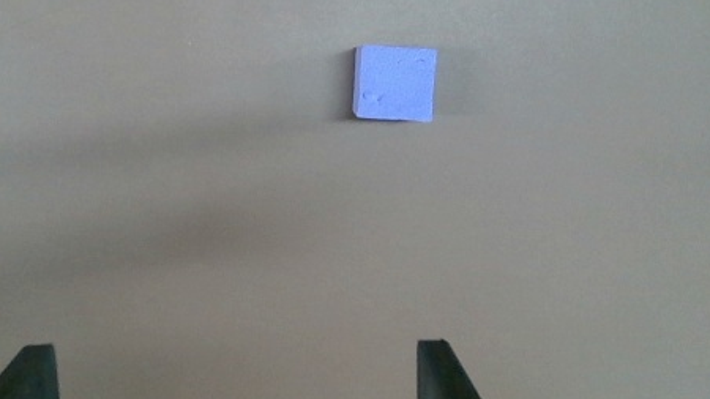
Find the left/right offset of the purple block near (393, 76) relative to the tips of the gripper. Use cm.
right: 10.5 centimeters
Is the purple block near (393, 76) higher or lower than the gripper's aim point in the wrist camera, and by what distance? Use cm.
up: 6.2 centimeters
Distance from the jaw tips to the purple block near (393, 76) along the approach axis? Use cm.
33.3 centimeters
